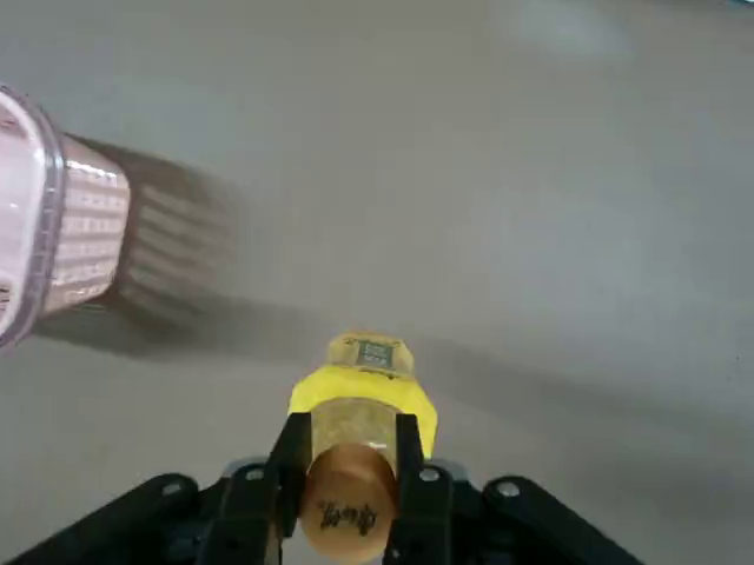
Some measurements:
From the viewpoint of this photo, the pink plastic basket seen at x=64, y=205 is 328 millimetres away.
